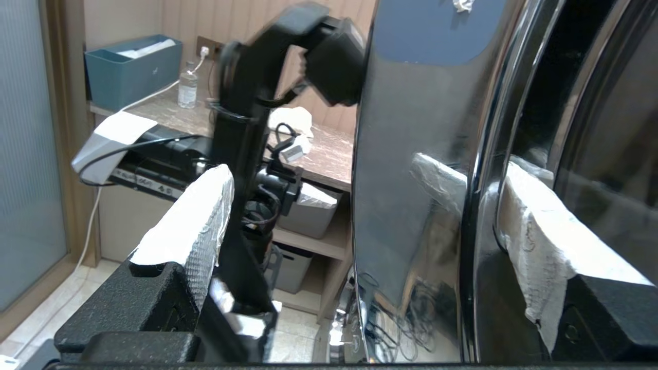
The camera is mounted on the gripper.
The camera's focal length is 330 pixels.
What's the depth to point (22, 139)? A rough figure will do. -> about 107 cm
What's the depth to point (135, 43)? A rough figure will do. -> about 134 cm
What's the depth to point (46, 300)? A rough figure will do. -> about 138 cm
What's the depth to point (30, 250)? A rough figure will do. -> about 123 cm
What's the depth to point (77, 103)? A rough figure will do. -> about 116 cm
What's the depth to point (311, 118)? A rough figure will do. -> about 158 cm
